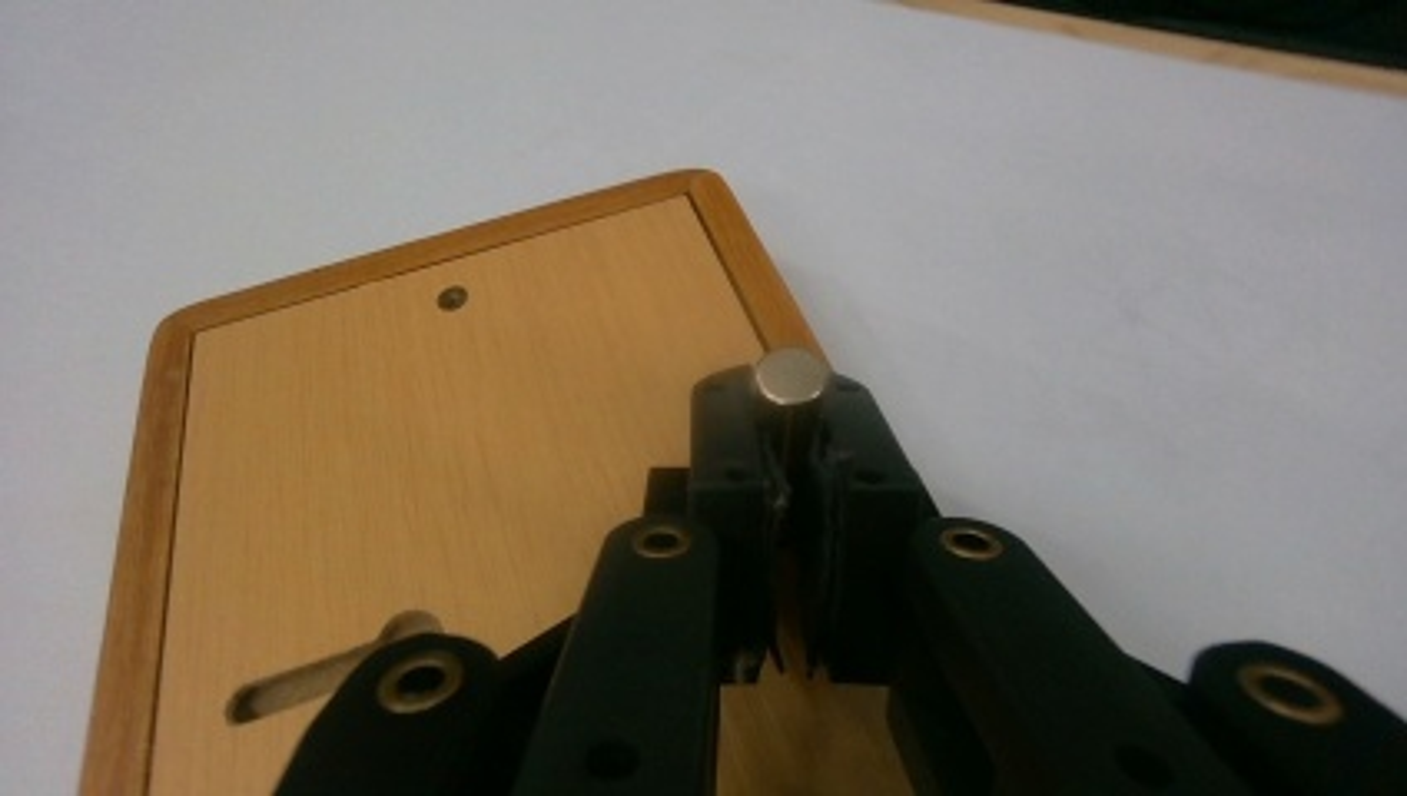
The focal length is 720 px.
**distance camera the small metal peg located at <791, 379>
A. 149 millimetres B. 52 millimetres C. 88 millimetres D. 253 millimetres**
C

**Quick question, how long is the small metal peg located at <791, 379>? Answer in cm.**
1.3 centimetres

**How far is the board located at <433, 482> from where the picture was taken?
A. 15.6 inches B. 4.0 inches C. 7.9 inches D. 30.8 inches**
B

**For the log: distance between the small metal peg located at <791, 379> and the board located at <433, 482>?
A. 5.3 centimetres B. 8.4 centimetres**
A

